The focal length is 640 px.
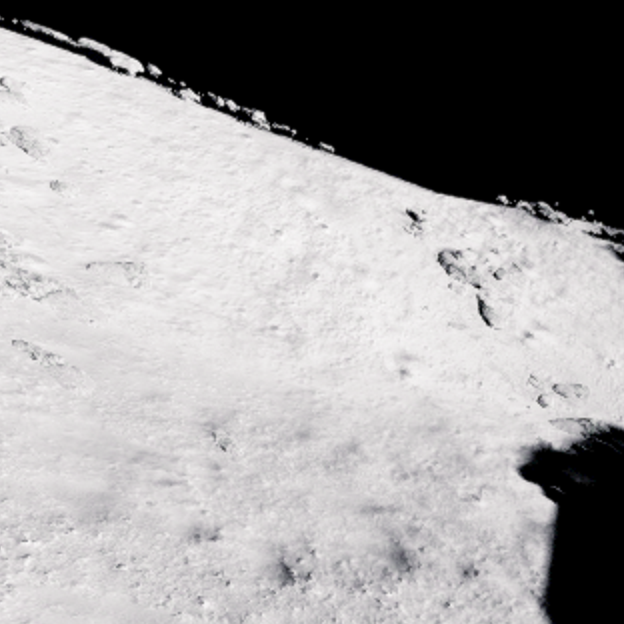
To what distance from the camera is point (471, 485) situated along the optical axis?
1337 cm

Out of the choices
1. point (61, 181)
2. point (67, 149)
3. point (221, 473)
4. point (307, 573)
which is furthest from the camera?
point (67, 149)

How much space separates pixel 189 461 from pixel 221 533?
2.14 metres

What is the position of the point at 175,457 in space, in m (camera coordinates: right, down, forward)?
(-2.00, 2.21, 9.78)

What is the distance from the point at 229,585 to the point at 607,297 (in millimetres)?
29207

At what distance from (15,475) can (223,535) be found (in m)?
2.40

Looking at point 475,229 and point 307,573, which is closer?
point 307,573

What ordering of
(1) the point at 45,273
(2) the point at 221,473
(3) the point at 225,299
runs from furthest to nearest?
(3) the point at 225,299 > (1) the point at 45,273 > (2) the point at 221,473

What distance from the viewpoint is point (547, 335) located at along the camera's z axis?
26344 millimetres

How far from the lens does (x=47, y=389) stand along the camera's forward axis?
10.2 m

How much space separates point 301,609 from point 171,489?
8.79 feet

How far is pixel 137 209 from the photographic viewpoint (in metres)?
21.0

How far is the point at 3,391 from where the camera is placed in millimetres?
9621

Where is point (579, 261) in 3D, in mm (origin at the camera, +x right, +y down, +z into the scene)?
(14784, -2787, 34051)

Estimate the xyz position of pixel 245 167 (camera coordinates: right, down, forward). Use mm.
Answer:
(-2686, -6113, 28743)

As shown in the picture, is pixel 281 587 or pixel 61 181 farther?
pixel 61 181

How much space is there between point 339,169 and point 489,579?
1087 inches

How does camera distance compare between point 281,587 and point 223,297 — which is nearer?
point 281,587

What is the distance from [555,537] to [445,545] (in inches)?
126

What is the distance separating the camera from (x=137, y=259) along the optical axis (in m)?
18.0

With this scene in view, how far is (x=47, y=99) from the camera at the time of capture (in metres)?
24.3

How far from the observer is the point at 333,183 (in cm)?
3214

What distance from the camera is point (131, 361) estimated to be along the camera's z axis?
41.1 ft
